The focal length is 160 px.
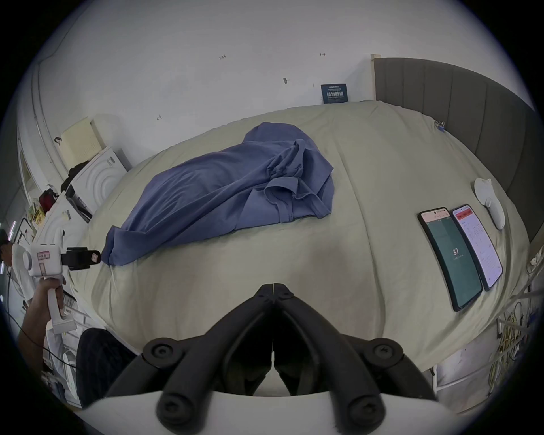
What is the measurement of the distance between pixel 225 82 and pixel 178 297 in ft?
3.804

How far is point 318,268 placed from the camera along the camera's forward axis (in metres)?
0.185

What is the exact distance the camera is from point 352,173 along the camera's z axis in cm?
28.2

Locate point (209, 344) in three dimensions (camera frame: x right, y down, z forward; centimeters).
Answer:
(-2.5, 5.0, 4.7)

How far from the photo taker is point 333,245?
20.1 centimetres

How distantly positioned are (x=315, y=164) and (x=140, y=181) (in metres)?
0.849

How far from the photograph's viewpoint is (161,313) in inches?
7.02

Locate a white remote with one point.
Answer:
[490,205]

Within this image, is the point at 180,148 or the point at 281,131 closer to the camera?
the point at 281,131

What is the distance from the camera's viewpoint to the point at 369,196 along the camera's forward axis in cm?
23.7

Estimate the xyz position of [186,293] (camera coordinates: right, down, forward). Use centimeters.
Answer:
(-12.5, 11.1, 19.7)

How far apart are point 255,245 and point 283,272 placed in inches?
2.35

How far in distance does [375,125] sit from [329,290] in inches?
21.05

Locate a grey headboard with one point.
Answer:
[470,111]

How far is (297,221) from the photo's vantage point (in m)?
0.240

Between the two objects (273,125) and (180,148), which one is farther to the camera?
(180,148)

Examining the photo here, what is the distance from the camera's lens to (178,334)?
0.155 metres

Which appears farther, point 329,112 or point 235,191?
point 329,112

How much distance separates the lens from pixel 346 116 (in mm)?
497
